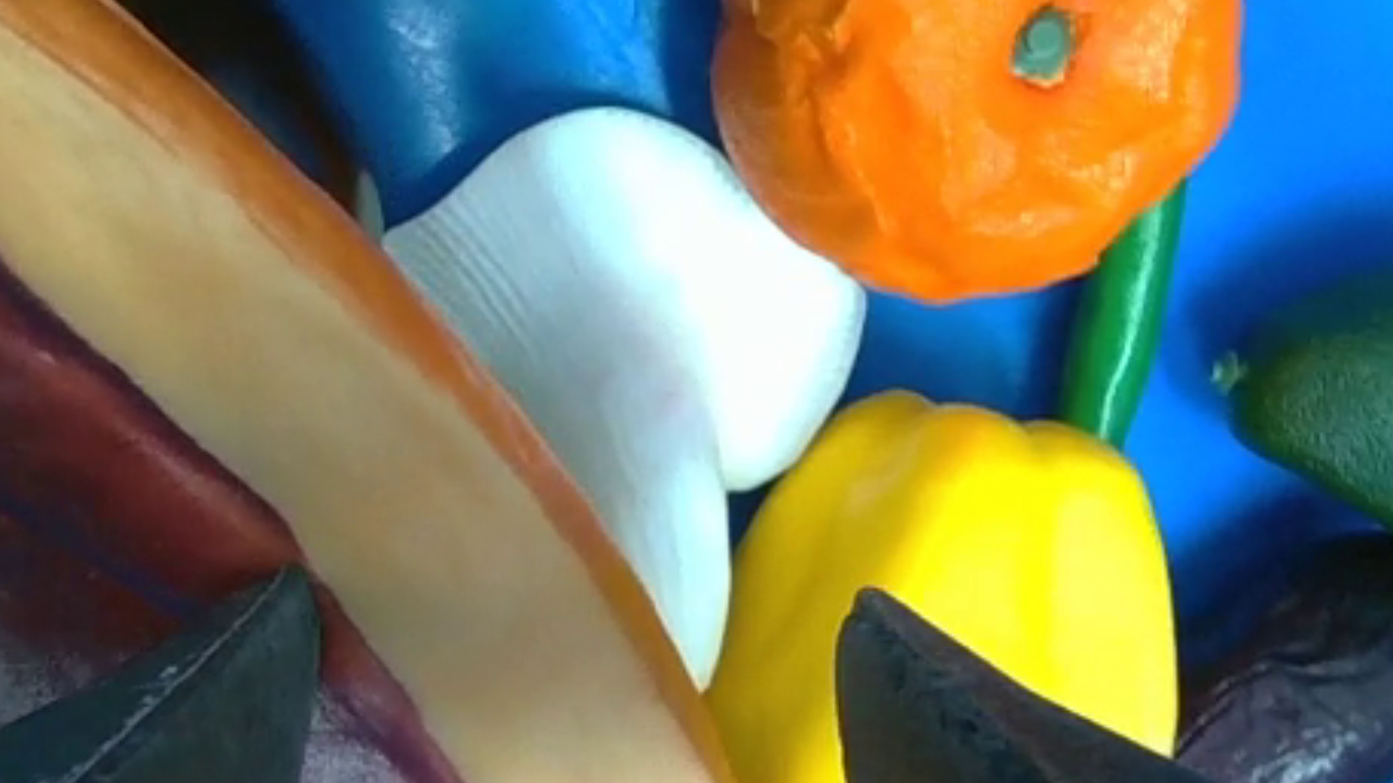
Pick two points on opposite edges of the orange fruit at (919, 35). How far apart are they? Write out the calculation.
Real size ~ 6.6 cm
Endpoints: (720, 35), (1239, 35)
Apparent size = 1239 - 720 = 519 px
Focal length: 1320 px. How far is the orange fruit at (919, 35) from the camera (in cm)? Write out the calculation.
Depth = focal length * real size / apparent size = 1320 * 6.6 / 519 = 16.8 cm
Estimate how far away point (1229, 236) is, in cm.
23.3
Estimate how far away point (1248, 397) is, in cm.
22.4
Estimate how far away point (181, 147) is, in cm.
11.7
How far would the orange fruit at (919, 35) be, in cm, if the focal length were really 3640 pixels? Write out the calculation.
Depth = focal length * real size / apparent size = 3640 * 6.6 / 519 = 46.3 cm
